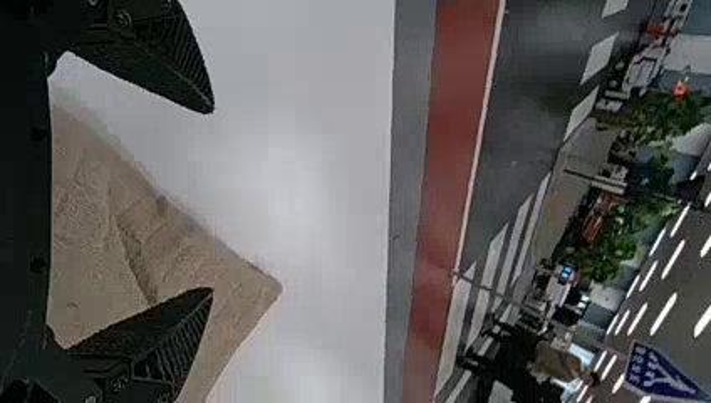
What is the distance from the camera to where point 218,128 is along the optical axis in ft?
1.049

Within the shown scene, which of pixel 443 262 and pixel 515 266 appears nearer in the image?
pixel 443 262

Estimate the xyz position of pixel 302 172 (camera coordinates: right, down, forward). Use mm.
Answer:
(-60, -32, 415)

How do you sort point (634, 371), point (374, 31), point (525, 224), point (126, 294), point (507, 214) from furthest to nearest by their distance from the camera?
point (525, 224) → point (507, 214) → point (634, 371) → point (374, 31) → point (126, 294)

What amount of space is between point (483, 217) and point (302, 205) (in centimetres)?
383.6

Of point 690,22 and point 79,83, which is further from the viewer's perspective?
point 690,22

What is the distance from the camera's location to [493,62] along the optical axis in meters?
2.759

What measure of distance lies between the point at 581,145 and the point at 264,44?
844.5 cm

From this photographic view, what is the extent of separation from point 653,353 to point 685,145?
1202.2 centimetres

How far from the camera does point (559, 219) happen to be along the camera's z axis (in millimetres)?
8691

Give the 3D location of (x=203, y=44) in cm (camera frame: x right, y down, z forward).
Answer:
(-12.0, -12.3, 28.6)

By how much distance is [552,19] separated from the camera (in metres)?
3.515

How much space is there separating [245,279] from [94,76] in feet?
0.728

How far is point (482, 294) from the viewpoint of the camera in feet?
17.404

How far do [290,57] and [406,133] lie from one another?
5.941 feet

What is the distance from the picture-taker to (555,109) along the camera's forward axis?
16.229 ft

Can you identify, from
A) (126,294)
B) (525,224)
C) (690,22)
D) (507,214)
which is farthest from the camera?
(690,22)

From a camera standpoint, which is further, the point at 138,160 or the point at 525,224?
the point at 525,224

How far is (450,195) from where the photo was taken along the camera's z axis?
2973mm

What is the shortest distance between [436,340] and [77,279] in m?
4.355

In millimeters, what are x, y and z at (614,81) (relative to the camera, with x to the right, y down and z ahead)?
(5665, -2597, 7868)

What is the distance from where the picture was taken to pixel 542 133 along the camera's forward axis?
187.85 inches

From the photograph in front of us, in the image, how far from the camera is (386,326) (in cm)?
286.4
